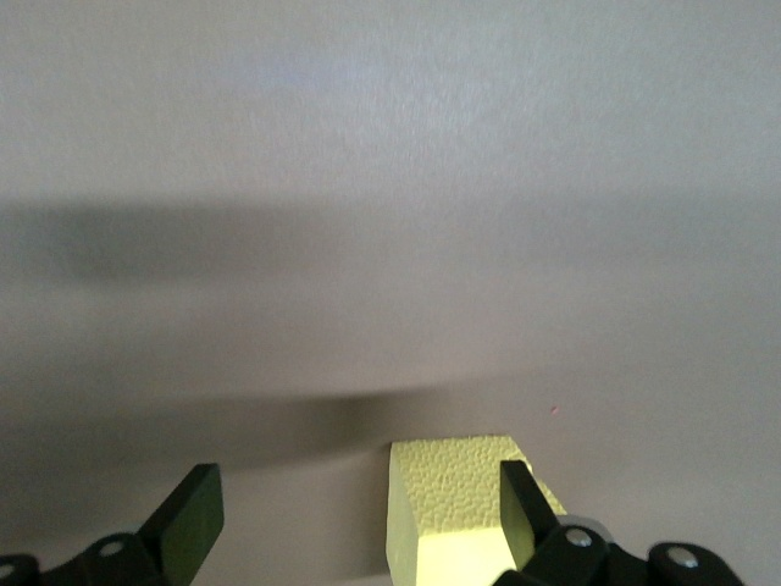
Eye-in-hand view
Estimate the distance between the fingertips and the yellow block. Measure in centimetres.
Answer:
3.9 cm
